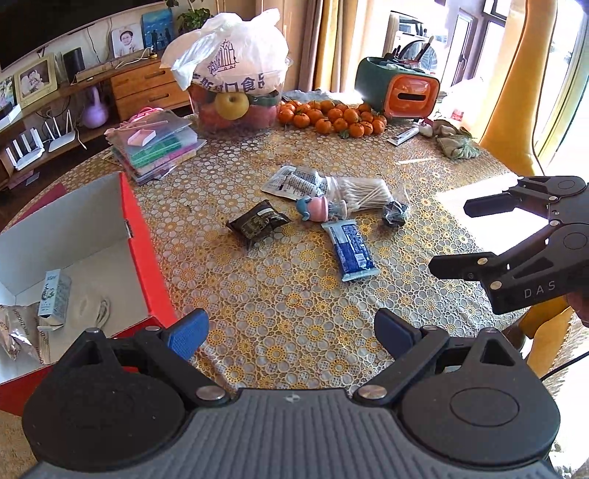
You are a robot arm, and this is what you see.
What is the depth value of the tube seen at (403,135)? 569 millimetres
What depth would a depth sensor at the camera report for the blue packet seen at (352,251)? 343 millimetres
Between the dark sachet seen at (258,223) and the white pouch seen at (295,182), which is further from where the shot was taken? the white pouch
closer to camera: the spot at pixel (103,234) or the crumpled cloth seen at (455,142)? the spot at pixel (103,234)
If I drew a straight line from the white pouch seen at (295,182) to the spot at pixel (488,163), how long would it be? 555 millimetres
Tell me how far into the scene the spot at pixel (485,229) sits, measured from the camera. 412 millimetres
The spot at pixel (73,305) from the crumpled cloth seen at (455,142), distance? 801 millimetres
